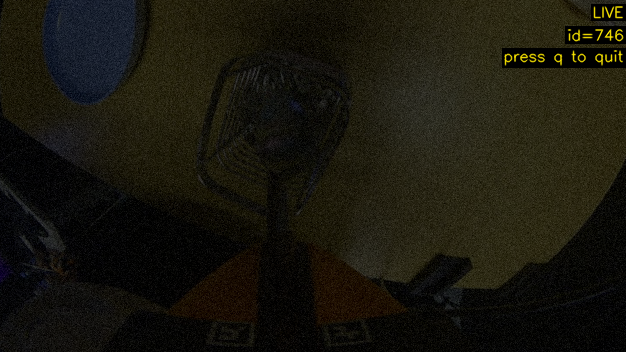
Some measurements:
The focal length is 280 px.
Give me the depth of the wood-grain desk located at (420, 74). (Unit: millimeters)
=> 218
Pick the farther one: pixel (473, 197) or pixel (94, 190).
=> pixel (94, 190)
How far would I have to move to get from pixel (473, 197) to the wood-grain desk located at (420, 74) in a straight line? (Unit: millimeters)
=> 161
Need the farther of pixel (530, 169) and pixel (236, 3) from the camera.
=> pixel (530, 169)
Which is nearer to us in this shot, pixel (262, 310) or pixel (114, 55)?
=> pixel (262, 310)
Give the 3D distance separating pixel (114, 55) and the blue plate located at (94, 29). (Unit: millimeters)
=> 61
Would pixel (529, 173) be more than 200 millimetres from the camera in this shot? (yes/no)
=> Yes
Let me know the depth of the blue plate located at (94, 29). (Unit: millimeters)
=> 223
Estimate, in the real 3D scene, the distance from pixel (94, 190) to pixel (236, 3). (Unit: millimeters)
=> 1469
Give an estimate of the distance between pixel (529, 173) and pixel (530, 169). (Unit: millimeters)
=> 6
